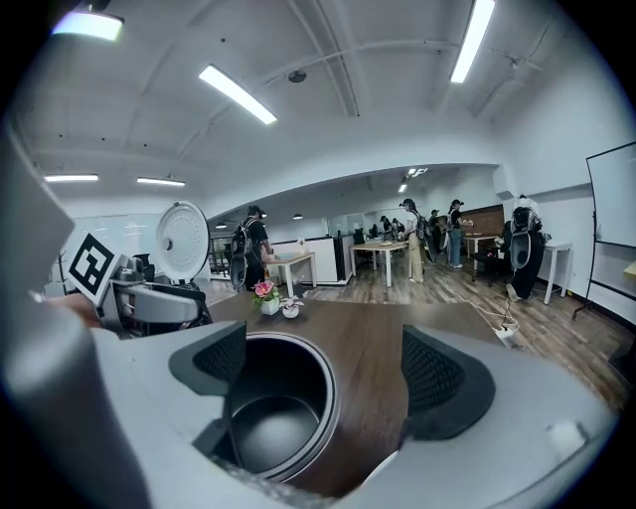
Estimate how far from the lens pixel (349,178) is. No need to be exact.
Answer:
2.7 metres
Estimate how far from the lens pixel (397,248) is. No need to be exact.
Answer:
2.5 metres
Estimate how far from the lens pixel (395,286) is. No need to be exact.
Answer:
2.5 metres
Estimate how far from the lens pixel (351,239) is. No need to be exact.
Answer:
3.8 metres
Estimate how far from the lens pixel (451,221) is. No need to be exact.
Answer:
2.8 metres
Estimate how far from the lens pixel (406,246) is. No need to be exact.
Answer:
2.6 metres
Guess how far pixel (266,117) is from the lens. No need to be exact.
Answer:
1.6 metres
